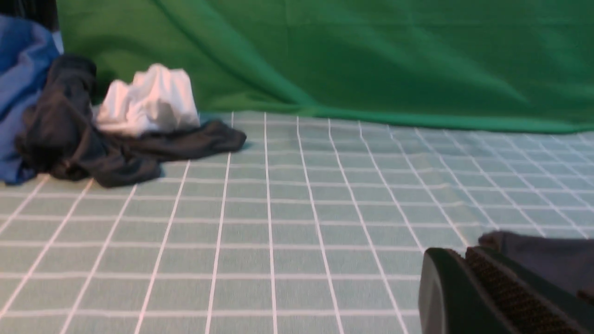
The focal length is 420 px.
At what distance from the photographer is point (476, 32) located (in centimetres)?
63.6

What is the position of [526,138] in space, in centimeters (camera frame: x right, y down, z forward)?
(36.7, -5.5, 68.0)

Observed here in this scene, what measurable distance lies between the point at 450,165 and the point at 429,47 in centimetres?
19.5

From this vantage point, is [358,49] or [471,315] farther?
[358,49]

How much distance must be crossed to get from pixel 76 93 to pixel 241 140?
7.69 inches

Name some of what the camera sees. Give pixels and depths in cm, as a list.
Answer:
- shirt [548,254]: 40.2 cm

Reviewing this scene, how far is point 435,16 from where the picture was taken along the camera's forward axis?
24.41 inches

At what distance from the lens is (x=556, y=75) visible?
2.222 feet

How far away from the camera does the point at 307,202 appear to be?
0.456 metres

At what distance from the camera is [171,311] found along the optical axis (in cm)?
30.8

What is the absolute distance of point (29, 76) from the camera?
477mm

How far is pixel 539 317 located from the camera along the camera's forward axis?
0.085 m

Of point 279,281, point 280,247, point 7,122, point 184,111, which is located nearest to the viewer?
point 279,281

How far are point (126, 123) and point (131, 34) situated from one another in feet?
0.606

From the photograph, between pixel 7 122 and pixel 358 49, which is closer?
pixel 7 122

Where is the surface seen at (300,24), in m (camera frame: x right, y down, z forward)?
(0.003, -0.215, 0.611)

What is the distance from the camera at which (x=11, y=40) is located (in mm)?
499

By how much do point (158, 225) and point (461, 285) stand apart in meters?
0.347
